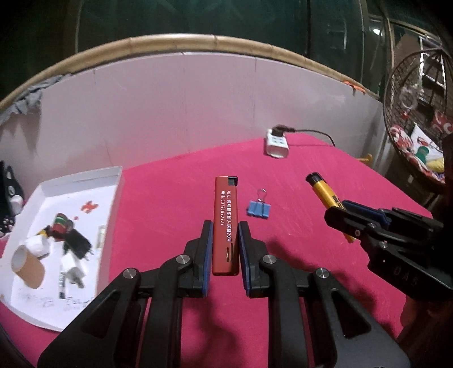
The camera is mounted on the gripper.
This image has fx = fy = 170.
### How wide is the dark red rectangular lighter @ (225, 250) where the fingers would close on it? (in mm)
16

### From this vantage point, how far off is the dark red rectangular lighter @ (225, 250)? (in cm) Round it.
10

